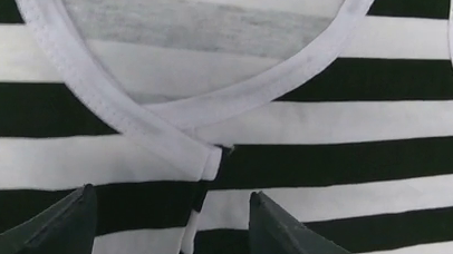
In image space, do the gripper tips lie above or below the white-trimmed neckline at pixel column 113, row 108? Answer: below
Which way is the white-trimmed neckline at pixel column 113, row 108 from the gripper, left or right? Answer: left
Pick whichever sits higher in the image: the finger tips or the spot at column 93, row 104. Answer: the spot at column 93, row 104
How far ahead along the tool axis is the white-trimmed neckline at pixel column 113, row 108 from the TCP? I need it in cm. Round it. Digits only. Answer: 4
